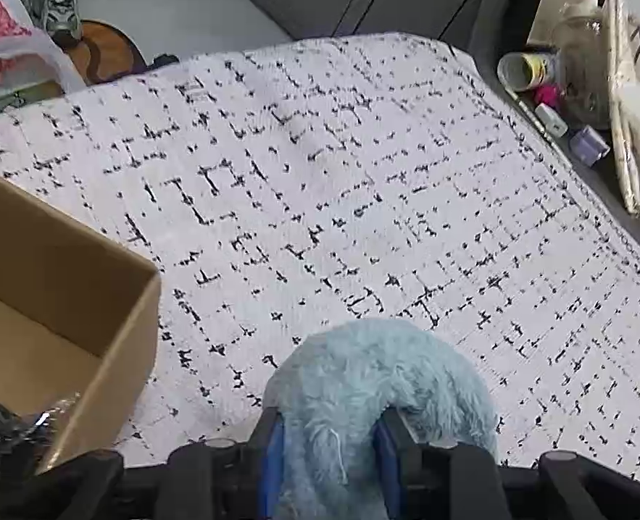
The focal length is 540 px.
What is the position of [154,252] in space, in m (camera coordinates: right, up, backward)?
(-0.096, 0.005, -0.303)

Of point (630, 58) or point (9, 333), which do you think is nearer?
point (9, 333)

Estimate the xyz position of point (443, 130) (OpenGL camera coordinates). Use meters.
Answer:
(0.118, 0.126, -0.501)

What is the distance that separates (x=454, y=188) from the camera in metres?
0.453

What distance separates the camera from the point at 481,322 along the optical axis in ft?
1.210

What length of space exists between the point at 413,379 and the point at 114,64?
1.101 meters

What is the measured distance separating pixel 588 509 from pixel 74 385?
0.230 m

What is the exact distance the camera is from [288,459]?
0.129 metres

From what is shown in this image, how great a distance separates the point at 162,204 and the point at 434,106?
321 millimetres

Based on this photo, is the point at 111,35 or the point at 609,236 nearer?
the point at 609,236

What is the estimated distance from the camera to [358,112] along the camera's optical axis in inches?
17.93

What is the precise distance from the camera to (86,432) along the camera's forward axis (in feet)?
0.524

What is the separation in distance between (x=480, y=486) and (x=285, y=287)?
0.810 ft

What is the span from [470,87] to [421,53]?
0.067 metres

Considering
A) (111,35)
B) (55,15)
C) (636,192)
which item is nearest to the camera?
(636,192)

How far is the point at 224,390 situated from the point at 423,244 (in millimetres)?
198

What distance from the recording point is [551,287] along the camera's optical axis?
43.6 cm

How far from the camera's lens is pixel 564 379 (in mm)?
370

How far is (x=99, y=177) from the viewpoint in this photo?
1.029 ft

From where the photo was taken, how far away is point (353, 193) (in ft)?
1.267

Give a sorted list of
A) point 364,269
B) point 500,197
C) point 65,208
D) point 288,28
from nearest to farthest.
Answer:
point 65,208, point 364,269, point 500,197, point 288,28

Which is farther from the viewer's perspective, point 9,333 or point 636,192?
point 636,192

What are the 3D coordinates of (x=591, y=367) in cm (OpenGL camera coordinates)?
(22.0, -8.5, -39.2)
